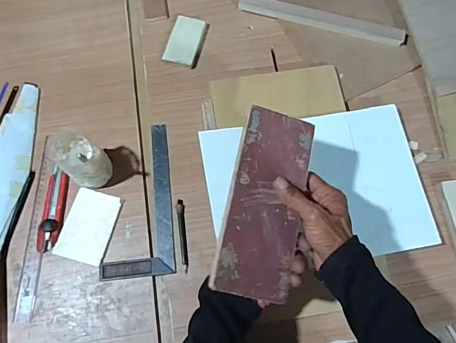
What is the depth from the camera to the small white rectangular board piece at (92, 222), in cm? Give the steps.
Edges: (102, 192), (74, 260)
Physical span across the line of sight: about 11.6 cm
Span in the image = sqrt((102 - 74)^2 + (260 - 192)^2) = 74 px
Focal length: about 390 px
Depth = focal length * physical span / span in the image = 390 * 11.6 / 74 = 61.1 cm
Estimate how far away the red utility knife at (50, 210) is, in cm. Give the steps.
Edges: (62, 171), (43, 253)
Physical span across the line of sight: about 13.3 cm
Span in the image = sqrt((62 - 43)^2 + (253 - 171)^2) = 84 px
Depth = focal length * physical span / span in the image = 390 * 13.3 / 84 = 61.8 cm
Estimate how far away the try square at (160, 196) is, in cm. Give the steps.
Edges: (152, 125), (160, 276)
Physical span across the line of sight: about 24.3 cm
Span in the image = sqrt((160 - 152)^2 + (276 - 125)^2) = 151 px
Depth = focal length * physical span / span in the image = 390 * 24.3 / 151 = 62.8 cm
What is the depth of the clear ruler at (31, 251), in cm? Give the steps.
Edges: (47, 137), (15, 322)
Physical span across the line of sight: about 29.9 cm
Span in the image = sqrt((47 - 15)^2 + (322 - 137)^2) = 188 px
Depth = focal length * physical span / span in the image = 390 * 29.9 / 188 = 62.0 cm
